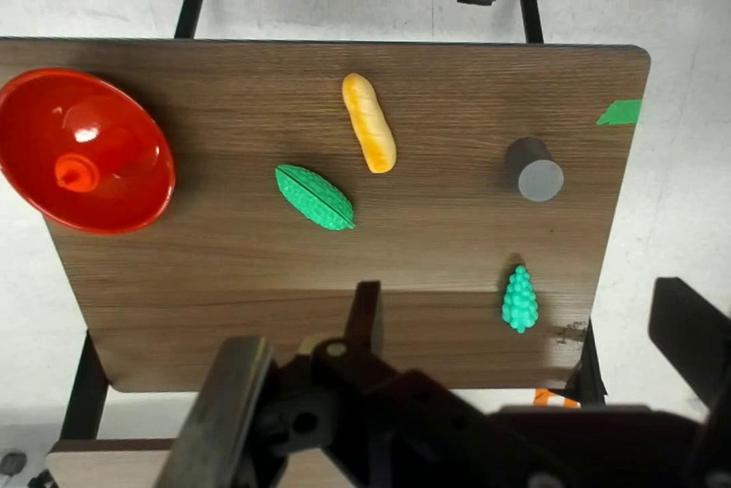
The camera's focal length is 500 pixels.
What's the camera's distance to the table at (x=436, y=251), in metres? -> 0.58 metres
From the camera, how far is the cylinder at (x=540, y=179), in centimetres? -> 48 centimetres
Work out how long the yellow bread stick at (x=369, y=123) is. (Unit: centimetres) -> 10 centimetres
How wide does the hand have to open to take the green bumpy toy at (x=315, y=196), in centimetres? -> 4 centimetres
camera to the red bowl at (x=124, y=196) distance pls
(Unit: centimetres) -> 50 centimetres
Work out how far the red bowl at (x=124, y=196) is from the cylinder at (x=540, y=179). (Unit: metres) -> 0.42 metres
